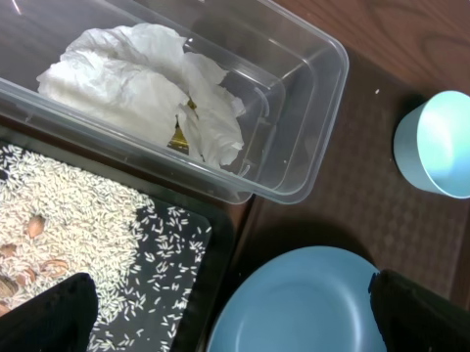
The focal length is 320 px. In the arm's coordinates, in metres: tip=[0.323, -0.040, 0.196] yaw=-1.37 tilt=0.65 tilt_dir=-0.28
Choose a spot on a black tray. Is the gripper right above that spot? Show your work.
Black tray: pixel (205, 230)
Spot straight below the gripper: (155, 236)
Gap right in the picture: about 0.046 m
Gap up in the picture: about 0.005 m
Picture right, in the arm's axes = (cos(yaw), sin(yaw)) = (cos(-1.37), sin(-1.37)) = (0.199, -0.980)
Picture up, in the arm's axes = (-sin(yaw), cos(yaw)) = (0.980, 0.199)
Move = gap right * picture right + gap up * picture up = 0.046 * (0.199, -0.980) + 0.005 * (0.980, 0.199) = (0.014, -0.044) m
Target = tip + move = (0.323, -0.040) + (0.014, -0.044) = (0.337, -0.084) m
Distance to move = sqrt(0.014^2 + (-0.044)^2) = 0.046 m
Lined up (within 0.02 m)? 0.046 >= 0.02, so no
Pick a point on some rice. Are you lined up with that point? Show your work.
Rice: pixel (63, 215)
Spot straight below the gripper: (155, 236)
Gap right in the picture: about -0.075 m
Gap up in the picture: about 0.018 m
Picture right, in the arm's axes = (cos(yaw), sin(yaw)) = (cos(-1.37), sin(-1.37)) = (0.199, -0.980)
Picture up, in the arm's axes = (-sin(yaw), cos(yaw)) = (0.980, 0.199)
Move = gap right * picture right + gap up * picture up = -0.075 * (0.199, -0.980) + 0.018 * (0.980, 0.199) = (0.003, 0.077) m
Target = tip + move = (0.323, -0.040) + (0.003, 0.077) = (0.326, 0.037) m
Distance to move = sqrt(0.003^2 + 0.077^2) = 0.077 m
Lined up (within 0.02 m)? 0.077 >= 0.02, so no
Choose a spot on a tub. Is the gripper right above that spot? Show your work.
Tub: pixel (308, 108)
Spot straight below the gripper: (155, 236)
Gap right in the picture: about 0.116 m
Gap up in the picture: about 0.111 m
Picture right, in the arm's axes = (cos(yaw), sin(yaw)) = (cos(-1.37), sin(-1.37)) = (0.199, -0.980)
Picture up, in the arm's axes = (-sin(yaw), cos(yaw)) = (0.980, 0.199)
Move = gap right * picture right + gap up * picture up = 0.116 * (0.199, -0.980) + 0.111 * (0.980, 0.199) = (0.132, -0.092) m
Target = tip + move = (0.323, -0.040) + (0.132, -0.092) = (0.455, -0.132) m
Distance to move = sqrt(0.132^2 + (-0.092)^2) = 0.161 m
Lined up (within 0.02 m)? 0.161 >= 0.02, so no
